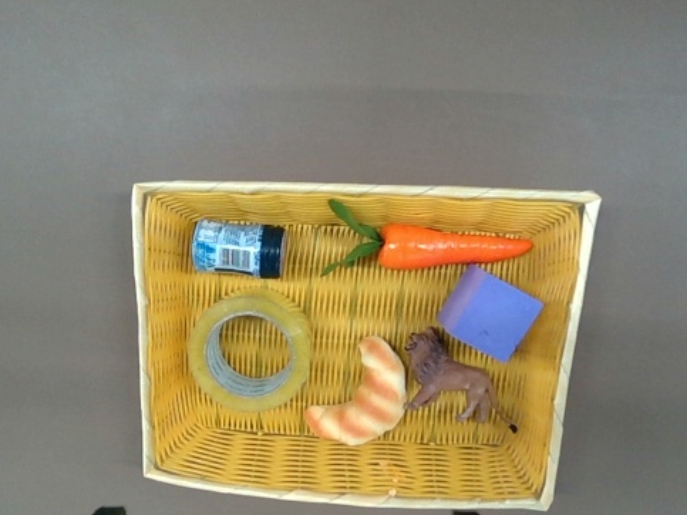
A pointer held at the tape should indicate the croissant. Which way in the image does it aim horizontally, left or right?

right

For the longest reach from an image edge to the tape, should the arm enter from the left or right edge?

right

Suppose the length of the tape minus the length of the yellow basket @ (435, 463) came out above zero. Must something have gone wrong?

yes

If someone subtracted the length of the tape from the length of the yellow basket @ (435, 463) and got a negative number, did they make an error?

yes

